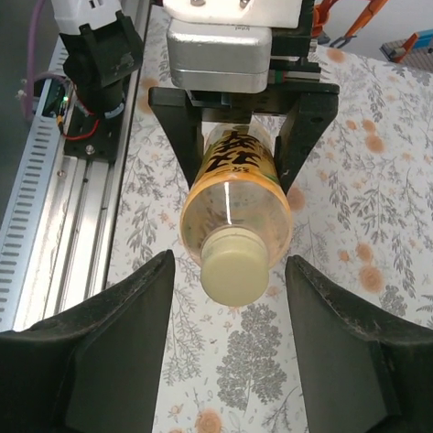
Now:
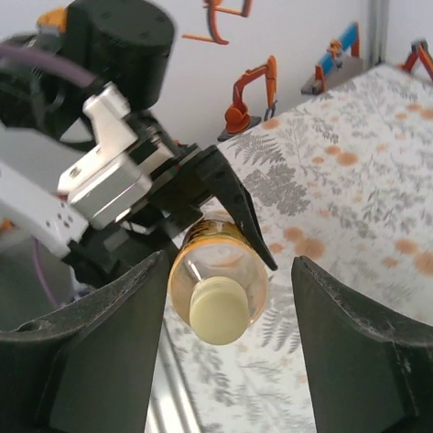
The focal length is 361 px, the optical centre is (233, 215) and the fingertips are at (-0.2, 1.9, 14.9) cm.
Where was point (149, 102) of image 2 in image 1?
out of view
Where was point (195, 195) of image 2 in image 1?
[269, 109]
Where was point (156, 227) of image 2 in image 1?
[204, 105]
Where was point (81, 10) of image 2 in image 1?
out of view
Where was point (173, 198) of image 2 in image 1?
[251, 98]
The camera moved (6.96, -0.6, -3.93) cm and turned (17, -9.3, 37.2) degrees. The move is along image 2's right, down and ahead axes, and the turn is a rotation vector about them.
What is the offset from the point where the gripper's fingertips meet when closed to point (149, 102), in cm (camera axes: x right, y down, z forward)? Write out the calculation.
In image 1: out of view, so can't triangulate
Estimated depth ≈ 28.0 cm
Right of the camera = (x − centre x) × depth ÷ focal length = (149 − 233) × 28.0 ÷ 361 = -6.5 cm
Down from the camera = (y − centre y) × depth ÷ focal length = (102 − 215) × 28.0 ÷ 361 = -8.8 cm
Offset = (right, down, depth) − fingertips = (-6.5, -8.8, 28.0) − (-0.2, 1.9, 14.9) = (-6.3, -10.7, 13.1) cm
Would closing now pinch that exact spot? no
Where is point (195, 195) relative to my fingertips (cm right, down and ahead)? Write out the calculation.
In image 1: (269, 109)
Lens distortion: small
With the camera's turn undone = (269, 109) rotated by (-17, 9.3, -37.2) degrees = (286, 193)
Disparity in x = 286 − 195 = 91 px
Pixels from centre = 286 − 233 = 53 px
Depth = (focal length × move right − pixels from centre × move ahead) ÷ disparity = (361 × 6.96 − 53 × (-3.93)) ÷ 91 = (2512.56 − (-208.29)) ÷ 91 = 2720.85 ÷ 91 = 29.9 cm
Right of the camera = (x − centre x) × depth ÷ focal length = (195 − 233) × 29.9 ÷ 361 = -3.1 cm
Down from the camera = (y − centre y) × depth ÷ focal length = (195 − 215) × 29.9 ÷ 361 = -1.7 cm
Offset = (right, down, depth) − fingertips = (-3.1, -1.7, 29.9) − (-0.2, 1.9, 14.9) = (-2.9, -3.6, 15.0) cm
Would closing now pinch that exact spot? no
